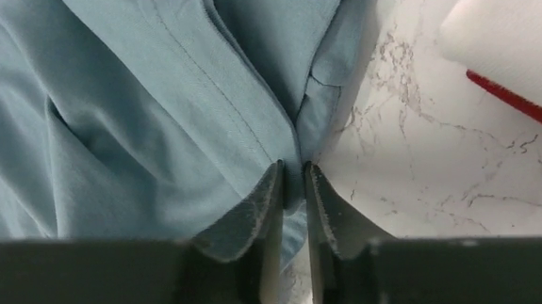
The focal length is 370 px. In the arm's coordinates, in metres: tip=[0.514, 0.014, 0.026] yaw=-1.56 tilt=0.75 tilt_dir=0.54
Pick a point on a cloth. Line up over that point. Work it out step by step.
Cloth: pixel (178, 48)
Going straight down, the gripper lands at: (294, 173)
Error right in the image ≈ -0.044 m
Error up in the image ≈ 0.049 m
Image right, in the arm's axes = (cos(yaw), sin(yaw)) = (cos(-1.56), sin(-1.56)) = (0.011, -1.000)
Image up, in the arm's axes = (-sin(yaw), cos(yaw)) = (1.000, 0.011)
Move = error right × image right + error up × image up = -0.044 × (0.011, -1.000) + 0.049 × (1.000, 0.011) = (0.049, 0.045) m
Goal = tip + move = (0.514, 0.014) + (0.049, 0.045) = (0.563, 0.059) m
Length of the move = √(0.049² + 0.045²) = 0.067 m
Lined up before the move (within 0.02 m)? 0.067 ≥ 0.02, so no
